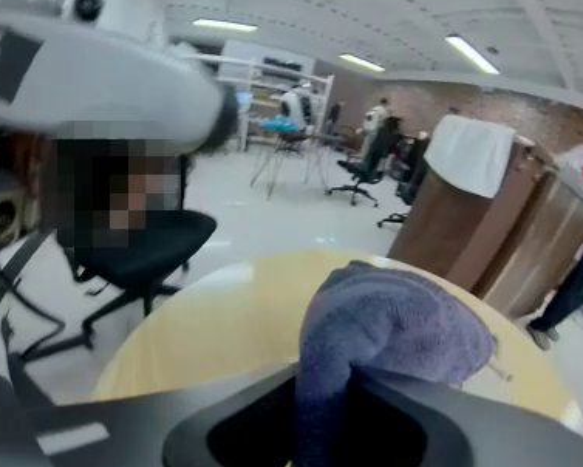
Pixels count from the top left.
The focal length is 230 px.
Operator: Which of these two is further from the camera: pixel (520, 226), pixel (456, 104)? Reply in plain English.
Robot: Pixel (456, 104) is further away.
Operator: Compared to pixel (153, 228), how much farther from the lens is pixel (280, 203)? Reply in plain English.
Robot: by 1.61 meters
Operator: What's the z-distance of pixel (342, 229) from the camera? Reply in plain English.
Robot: Roughly 2.20 meters.
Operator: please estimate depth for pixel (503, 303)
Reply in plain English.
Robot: Somewhere near 0.86 meters.
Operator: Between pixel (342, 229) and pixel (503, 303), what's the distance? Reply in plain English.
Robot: roughly 1.51 meters
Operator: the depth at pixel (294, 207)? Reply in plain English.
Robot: About 2.46 meters from the camera.
